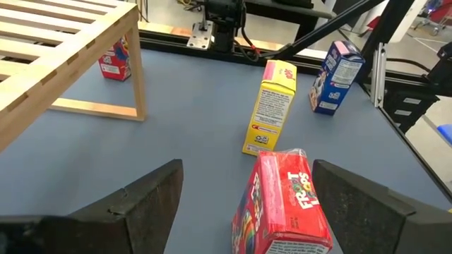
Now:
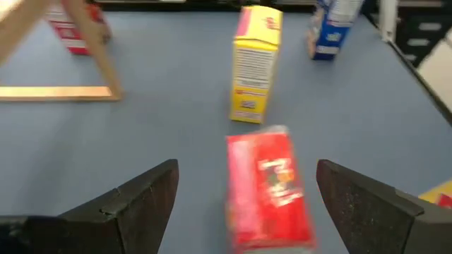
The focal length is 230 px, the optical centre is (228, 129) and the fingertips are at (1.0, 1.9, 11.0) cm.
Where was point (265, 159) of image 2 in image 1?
[290, 172]
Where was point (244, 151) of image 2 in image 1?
[272, 163]
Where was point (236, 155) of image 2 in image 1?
[266, 166]
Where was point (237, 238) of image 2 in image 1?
[266, 231]
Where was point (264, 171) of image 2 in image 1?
[290, 180]
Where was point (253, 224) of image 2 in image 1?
[282, 220]
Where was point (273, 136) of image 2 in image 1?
[296, 155]
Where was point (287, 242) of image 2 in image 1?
[309, 237]
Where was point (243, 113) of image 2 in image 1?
[254, 147]
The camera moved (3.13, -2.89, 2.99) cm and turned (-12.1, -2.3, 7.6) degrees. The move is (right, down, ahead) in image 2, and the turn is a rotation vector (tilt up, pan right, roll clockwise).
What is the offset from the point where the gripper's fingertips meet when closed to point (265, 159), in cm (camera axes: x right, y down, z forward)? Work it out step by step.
In image 1: (290, 172)
Lens distortion: small
Corrected for the turn = (290, 172) rotated by (12.1, 2.3, -7.6) degrees = (301, 114)
Parallax in y = 114 - 159 = -45 px
Pixels from centre = 114 - 129 = -15 px
Depth = (focal length · move down - pixels from centre · move ahead) / parallax = (230 · (-2.89) - (-15) · 2.99) / (-45) = (-664.7 - (-44.85)) / (-45) = -619.85 / (-45) = 13.8 cm
Right of the camera = (x - centre x) · depth / focal length = (265 - 228) · 13.8 / 230 = 2.2 cm
Down from the camera = (y - centre y) · depth / focal length = (159 - 129) · 13.8 / 230 = 1.8 cm
Offset = (right, down, depth) - fingertips = (2.2, 1.8, 13.8) - (1.0, 1.9, 11.0) = (1.2, -0.1, 2.8) cm
Is that point where the fingertips would close? no
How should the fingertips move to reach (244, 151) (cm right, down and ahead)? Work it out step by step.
In image 1: (272, 163)
Lens distortion: small
Corrected for the turn = (272, 163) rotated by (12.1, 2.3, -7.6) degrees = (282, 108)
Parallax in y = 108 - 151 = -43 px
Pixels from centre = 108 - 129 = -21 px
Depth = (focal length · move down - pixels from centre · move ahead) / parallax = (230 · (-2.89) - (-21) · 2.99) / (-43) = (-664.7 - (-62.79)) / (-43) = -601.91 / (-43) = 14.0 cm
Right of the camera = (x - centre x) · depth / focal length = (244 - 228) · 14.0 / 230 = 1.0 cm
Down from the camera = (y - centre y) · depth / focal length = (151 - 129) · 14.0 / 230 = 1.3 cm
Offset = (right, down, depth) - fingertips = (1.0, 1.3, 14.0) - (1.0, 1.9, 11.0) = (0.0, -0.6, 3.0) cm
Is that point where the fingertips would close? no
